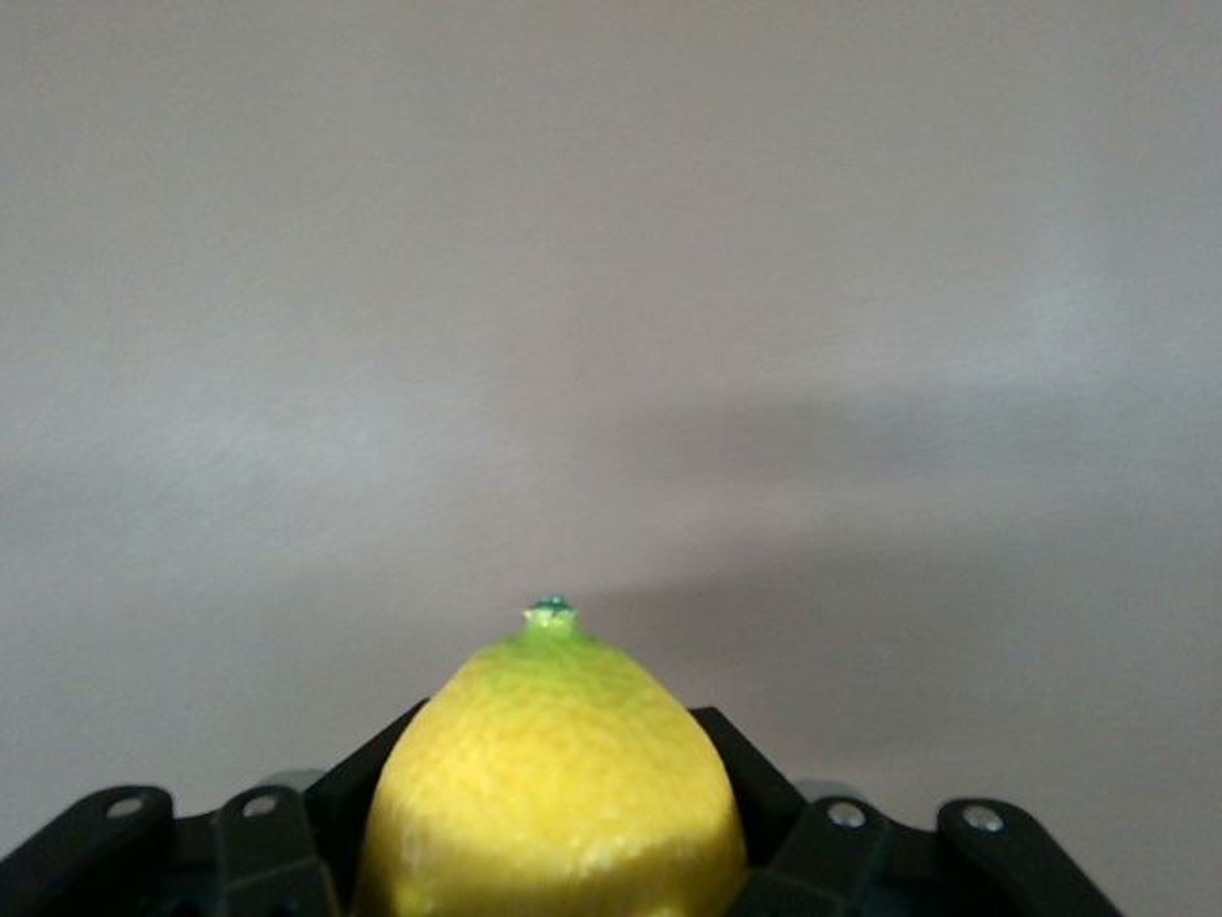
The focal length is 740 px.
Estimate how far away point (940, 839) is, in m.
0.10
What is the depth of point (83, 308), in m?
0.27
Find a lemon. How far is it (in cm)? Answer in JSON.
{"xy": [554, 784], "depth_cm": 10.3}
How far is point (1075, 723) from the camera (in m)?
0.28
